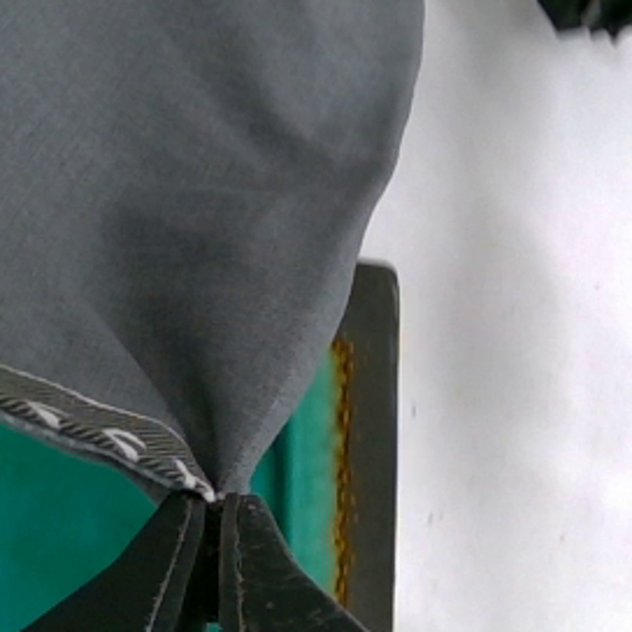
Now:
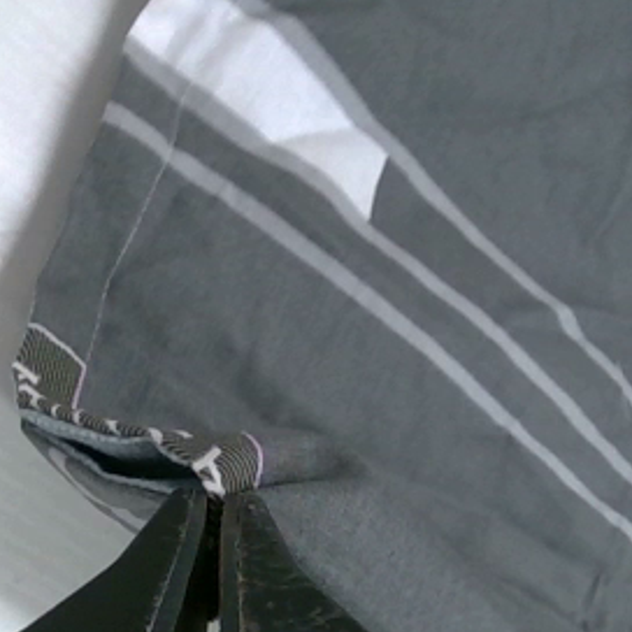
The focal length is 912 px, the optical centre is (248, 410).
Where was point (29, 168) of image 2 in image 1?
out of view
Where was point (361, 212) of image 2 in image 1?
out of view
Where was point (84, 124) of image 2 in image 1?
out of view
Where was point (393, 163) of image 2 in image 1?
out of view
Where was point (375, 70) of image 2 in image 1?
out of view
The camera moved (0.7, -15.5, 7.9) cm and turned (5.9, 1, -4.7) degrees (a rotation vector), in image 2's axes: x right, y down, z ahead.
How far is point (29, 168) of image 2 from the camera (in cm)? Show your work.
Same point in image 1: out of view, so can't triangulate
Estimated depth: about 21.5 cm
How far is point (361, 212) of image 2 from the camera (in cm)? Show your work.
Same point in image 1: out of view, so can't triangulate
Estimated depth: about 26.8 cm
